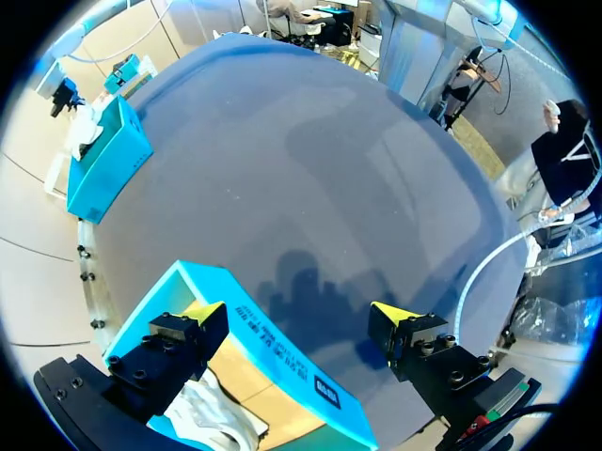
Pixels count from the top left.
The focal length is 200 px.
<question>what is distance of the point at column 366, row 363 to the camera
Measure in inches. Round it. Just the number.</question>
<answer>11</answer>
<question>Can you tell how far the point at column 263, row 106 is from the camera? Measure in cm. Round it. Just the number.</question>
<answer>43</answer>
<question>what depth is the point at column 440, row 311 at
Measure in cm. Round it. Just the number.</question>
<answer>29</answer>
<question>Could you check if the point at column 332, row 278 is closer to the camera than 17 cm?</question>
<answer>no</answer>
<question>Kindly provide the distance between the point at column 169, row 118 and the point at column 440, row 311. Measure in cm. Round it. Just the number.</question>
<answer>86</answer>
